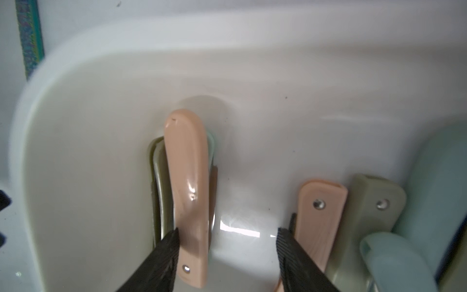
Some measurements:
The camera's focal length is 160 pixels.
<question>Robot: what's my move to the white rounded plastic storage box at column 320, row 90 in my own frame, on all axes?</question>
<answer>Right: 4.7 cm / up: 7.4 cm / forward: 2.5 cm</answer>
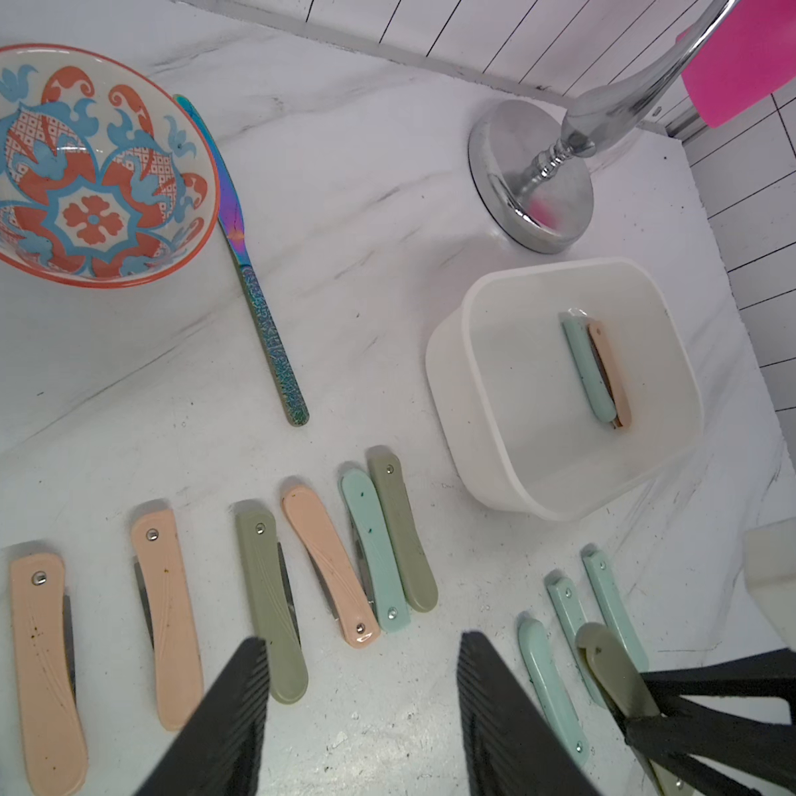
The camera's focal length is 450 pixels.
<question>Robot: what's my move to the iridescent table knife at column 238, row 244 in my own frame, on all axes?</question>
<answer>Left: 7.1 cm / up: 4.1 cm / forward: 24.6 cm</answer>
